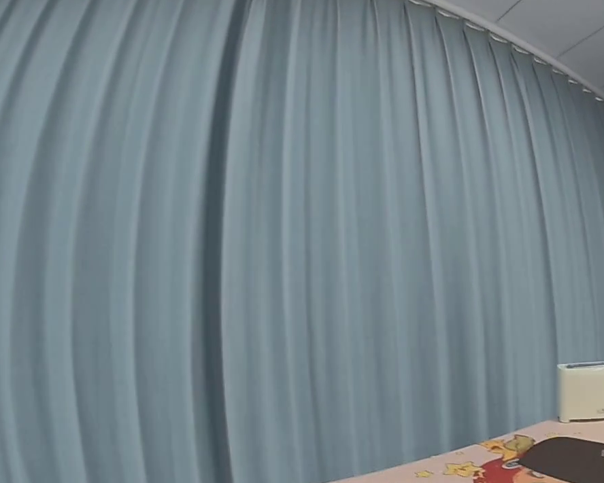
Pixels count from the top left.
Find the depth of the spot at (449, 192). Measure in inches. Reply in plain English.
The estimated depth of the spot at (449, 192) from the camera is 59.0 in.
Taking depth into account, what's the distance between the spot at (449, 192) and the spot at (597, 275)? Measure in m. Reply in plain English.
The Euclidean distance from the spot at (449, 192) to the spot at (597, 275) measures 1.213 m.
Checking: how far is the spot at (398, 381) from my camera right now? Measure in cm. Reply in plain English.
Relative to the camera, the spot at (398, 381) sits at a depth of 120.5 cm.
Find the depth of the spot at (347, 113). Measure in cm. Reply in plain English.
The spot at (347, 113) has a depth from the camera of 145.5 cm.
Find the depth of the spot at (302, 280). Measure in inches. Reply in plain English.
Along the camera's viewing axis, the spot at (302, 280) is 48.9 in out.
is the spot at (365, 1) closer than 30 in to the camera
No
